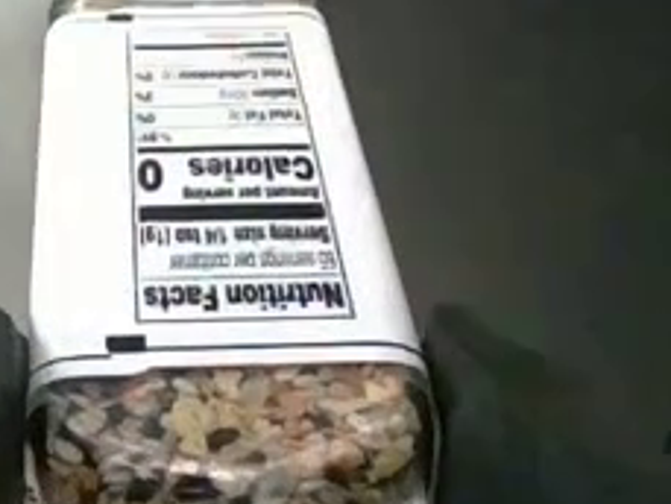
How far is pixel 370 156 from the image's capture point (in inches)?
13.50

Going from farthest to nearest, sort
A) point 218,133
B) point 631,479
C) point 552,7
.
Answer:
point 552,7 → point 218,133 → point 631,479

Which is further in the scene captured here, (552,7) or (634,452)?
(552,7)

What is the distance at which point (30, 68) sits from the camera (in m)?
0.311

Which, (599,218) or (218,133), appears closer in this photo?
(218,133)

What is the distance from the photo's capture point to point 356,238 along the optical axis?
4.44 inches

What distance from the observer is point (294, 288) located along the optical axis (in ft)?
0.348

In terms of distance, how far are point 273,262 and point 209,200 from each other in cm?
1.2

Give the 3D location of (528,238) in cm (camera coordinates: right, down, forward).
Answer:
(6.7, -0.5, 36.7)

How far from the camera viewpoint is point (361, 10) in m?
0.324

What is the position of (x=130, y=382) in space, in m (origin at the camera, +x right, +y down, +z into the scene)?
(-0.021, 0.013, 0.094)

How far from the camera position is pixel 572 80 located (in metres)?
0.346

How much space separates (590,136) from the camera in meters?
0.355

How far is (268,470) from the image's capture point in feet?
0.306

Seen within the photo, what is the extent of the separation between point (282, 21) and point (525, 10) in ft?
0.690

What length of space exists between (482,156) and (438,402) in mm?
260

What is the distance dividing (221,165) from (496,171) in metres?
0.246

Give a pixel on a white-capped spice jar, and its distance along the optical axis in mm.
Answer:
(218, 285), 105 mm
